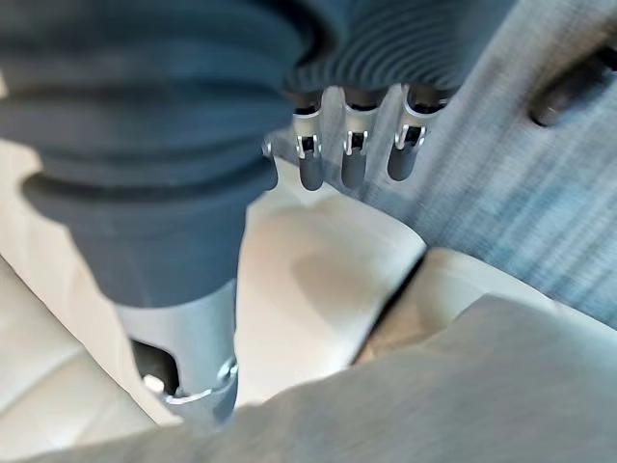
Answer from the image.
The camera is separated from pixel [290, 345] by 412 mm.
The distance between the camera and pixel [554, 55] comes out to 461 mm.
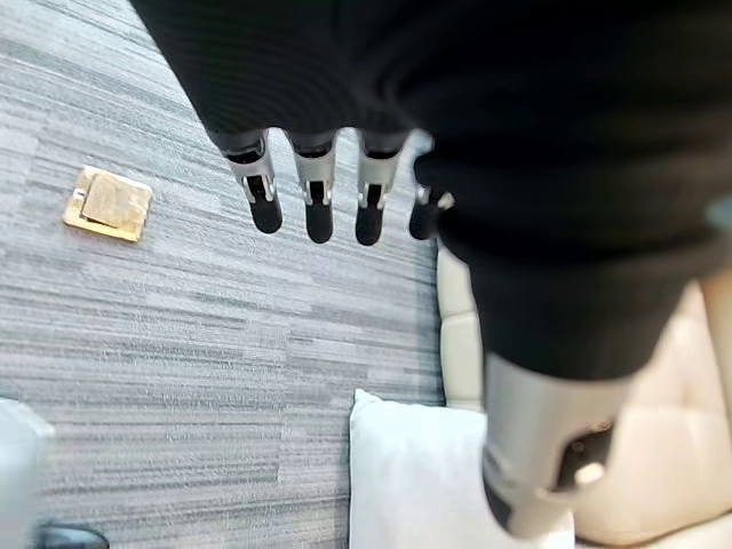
The camera is separated from pixel [310, 174] by 145 mm.
The distance between the camera and pixel [82, 161] comes out to 578 mm.
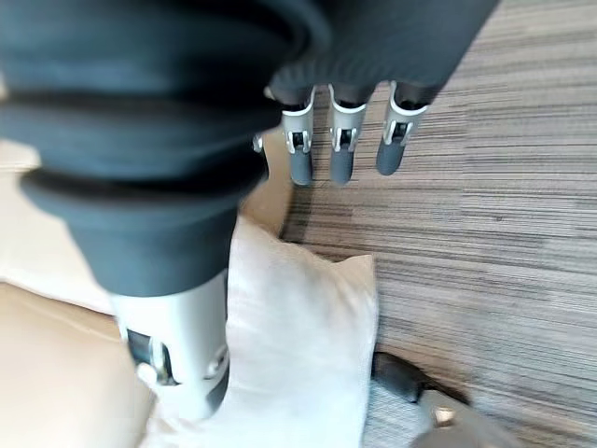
The camera is separated from pixel [292, 423] by 421 mm.
The distance between the camera and pixel [182, 373] comes out to 81 mm.
